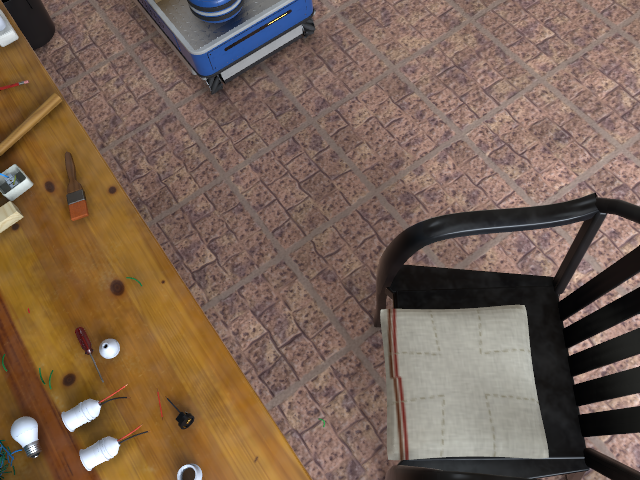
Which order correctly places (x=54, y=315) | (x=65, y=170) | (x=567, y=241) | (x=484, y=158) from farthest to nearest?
(x=484, y=158)
(x=567, y=241)
(x=65, y=170)
(x=54, y=315)

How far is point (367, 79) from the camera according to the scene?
233.6 cm

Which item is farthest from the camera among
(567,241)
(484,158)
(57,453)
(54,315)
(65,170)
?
(484,158)

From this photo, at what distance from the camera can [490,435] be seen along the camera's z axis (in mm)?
1271

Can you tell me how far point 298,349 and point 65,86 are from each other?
150.8 cm

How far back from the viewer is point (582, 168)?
2089mm

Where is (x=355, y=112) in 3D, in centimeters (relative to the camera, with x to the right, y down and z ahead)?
(13.7, -49.2, 227.4)

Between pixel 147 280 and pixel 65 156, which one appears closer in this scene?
pixel 147 280

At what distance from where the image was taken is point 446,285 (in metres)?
1.521

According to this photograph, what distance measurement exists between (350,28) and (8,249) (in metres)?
1.691

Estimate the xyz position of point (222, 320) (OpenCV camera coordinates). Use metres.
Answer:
(-0.326, 0.269, 1.968)

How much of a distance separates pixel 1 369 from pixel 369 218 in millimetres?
1266

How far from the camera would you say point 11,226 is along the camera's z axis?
1.288 meters

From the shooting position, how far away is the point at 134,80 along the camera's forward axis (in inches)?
95.96

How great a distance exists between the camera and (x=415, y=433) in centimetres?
128.8

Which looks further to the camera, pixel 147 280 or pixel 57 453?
pixel 147 280

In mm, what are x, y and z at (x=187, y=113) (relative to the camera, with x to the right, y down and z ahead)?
(-527, -503, 2342)

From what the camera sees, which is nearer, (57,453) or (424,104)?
(57,453)

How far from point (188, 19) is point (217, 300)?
1.050m

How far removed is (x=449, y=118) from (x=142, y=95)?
4.040ft

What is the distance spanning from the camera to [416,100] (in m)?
2.273

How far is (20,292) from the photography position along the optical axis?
1219mm

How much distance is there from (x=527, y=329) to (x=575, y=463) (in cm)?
30.9
